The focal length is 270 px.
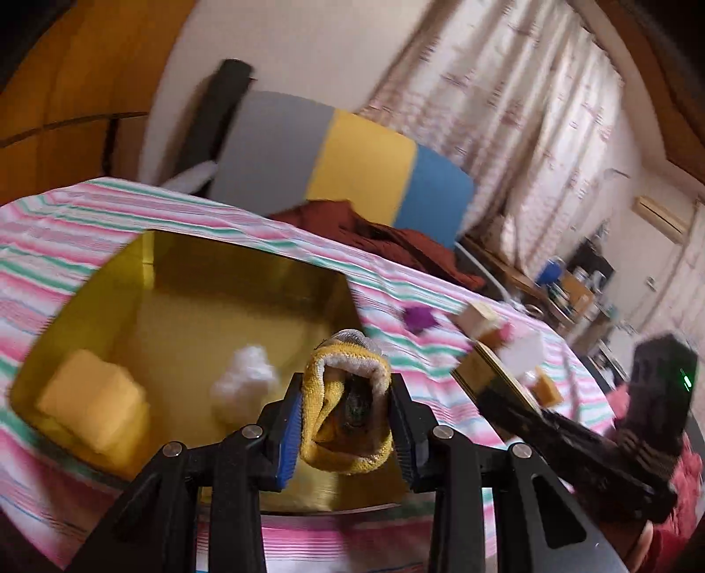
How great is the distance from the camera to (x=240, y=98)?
780 millimetres

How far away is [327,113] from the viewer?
845 millimetres

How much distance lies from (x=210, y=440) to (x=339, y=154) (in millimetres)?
1017

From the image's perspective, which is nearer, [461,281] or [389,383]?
[389,383]

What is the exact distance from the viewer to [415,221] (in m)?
1.11

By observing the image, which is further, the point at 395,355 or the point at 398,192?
the point at 398,192

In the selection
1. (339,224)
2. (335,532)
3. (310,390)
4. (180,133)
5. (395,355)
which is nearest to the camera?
(310,390)

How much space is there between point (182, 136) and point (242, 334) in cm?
125.4

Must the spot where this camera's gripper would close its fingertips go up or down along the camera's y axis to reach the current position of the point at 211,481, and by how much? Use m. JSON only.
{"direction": "down", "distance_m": 0.020}

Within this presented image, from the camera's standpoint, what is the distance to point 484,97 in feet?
3.00

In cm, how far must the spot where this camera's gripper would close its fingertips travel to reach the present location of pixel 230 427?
11.6

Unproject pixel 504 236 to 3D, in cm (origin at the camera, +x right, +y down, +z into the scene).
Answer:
(85.8, -39.1, 125.2)

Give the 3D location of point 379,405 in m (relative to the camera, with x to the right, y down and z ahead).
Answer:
(0.014, 0.040, 0.106)

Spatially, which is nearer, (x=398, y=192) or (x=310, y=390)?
(x=310, y=390)

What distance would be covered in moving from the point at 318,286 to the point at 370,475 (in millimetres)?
228

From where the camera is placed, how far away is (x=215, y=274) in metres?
0.31

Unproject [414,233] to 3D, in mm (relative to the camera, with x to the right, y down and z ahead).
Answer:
(204, -223, 772)

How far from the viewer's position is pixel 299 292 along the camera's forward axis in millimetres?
339

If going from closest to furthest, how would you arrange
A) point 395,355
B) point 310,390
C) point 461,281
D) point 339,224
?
1. point 310,390
2. point 395,355
3. point 339,224
4. point 461,281

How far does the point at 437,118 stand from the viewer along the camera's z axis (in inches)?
40.34

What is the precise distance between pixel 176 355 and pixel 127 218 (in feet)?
1.06

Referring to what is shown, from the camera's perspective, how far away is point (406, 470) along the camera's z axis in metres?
0.08

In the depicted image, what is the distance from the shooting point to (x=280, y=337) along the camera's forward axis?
0.28m

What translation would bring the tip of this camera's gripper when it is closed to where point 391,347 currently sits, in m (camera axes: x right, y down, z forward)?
(0.055, 0.013, 0.194)

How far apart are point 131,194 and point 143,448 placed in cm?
52.9

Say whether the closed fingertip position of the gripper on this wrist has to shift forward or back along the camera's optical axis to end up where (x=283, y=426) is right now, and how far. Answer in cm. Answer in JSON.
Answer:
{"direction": "back", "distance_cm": 4.4}

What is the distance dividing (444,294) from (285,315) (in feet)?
1.27
